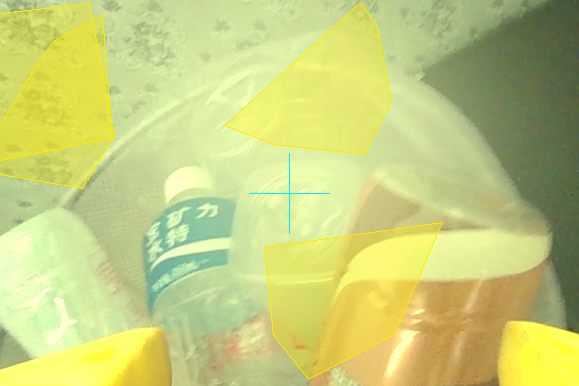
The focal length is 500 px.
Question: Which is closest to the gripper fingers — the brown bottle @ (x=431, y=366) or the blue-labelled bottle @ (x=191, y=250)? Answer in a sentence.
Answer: I'd say the brown bottle.

